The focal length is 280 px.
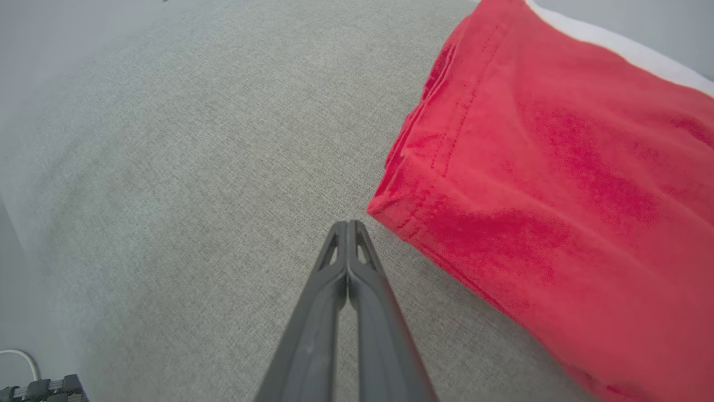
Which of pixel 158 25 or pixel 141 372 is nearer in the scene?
pixel 141 372

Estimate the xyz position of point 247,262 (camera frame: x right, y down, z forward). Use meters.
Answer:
(-0.062, 0.023, 0.154)

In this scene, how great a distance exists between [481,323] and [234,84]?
0.806 ft

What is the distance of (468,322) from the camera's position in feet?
0.40

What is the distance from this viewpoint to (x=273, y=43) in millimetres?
245

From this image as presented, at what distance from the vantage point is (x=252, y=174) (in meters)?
0.18

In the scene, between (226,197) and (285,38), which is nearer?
(226,197)

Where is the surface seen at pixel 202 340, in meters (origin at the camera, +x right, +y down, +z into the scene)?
(-0.083, 0.063, 0.144)

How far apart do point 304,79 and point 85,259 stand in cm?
20.6

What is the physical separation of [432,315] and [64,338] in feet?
0.76

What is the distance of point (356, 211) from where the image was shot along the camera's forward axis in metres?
0.15

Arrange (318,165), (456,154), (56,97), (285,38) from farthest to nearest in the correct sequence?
(56,97) > (285,38) > (318,165) > (456,154)

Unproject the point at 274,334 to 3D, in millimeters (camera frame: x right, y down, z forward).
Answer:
(-42, 56, 136)

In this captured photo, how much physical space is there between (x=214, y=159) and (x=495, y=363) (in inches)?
7.99

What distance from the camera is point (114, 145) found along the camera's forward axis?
8.87 inches

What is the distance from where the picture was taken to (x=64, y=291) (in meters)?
0.18

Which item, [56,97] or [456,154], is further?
[56,97]

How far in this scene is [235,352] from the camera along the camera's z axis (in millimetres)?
138

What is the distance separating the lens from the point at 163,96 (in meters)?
0.24

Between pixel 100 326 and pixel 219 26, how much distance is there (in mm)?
296

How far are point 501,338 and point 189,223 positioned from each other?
18.5cm

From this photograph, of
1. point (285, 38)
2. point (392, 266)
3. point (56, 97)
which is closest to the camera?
point (392, 266)

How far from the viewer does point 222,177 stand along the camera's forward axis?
0.598 feet
